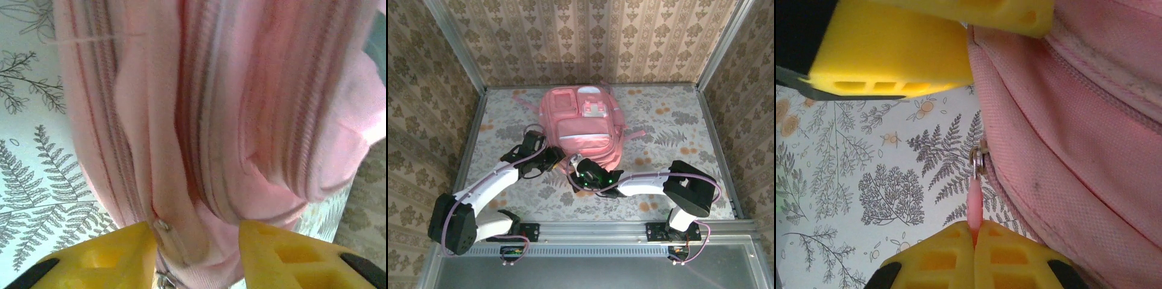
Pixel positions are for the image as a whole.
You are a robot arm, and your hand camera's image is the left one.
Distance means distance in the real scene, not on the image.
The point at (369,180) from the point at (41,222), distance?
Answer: 77.1 centimeters
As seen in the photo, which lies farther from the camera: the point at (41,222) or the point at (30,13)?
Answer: the point at (41,222)
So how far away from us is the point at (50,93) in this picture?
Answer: 13.6 centimeters
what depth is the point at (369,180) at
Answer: 64.8 centimeters
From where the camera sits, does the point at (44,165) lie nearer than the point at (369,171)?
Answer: yes
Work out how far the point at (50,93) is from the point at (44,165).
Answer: 4.4 centimeters
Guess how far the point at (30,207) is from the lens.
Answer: 14.2 centimeters
